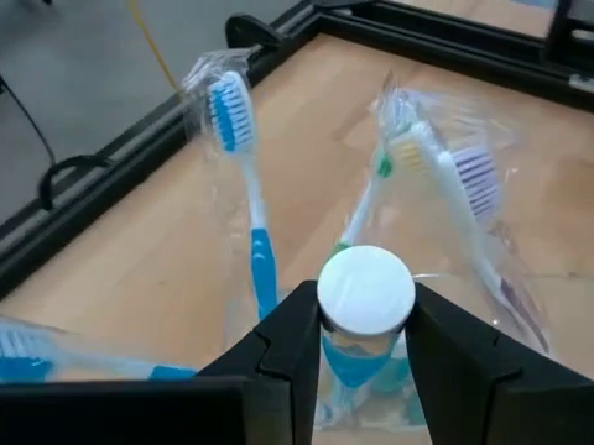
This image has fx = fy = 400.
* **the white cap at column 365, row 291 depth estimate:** 9.1 centimeters.
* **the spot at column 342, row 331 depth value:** 8.8 centimeters.
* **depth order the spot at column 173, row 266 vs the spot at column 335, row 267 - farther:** The spot at column 173, row 266.
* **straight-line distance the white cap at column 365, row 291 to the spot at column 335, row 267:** 0.9 centimeters.
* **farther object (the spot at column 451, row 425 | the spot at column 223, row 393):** The spot at column 451, row 425.
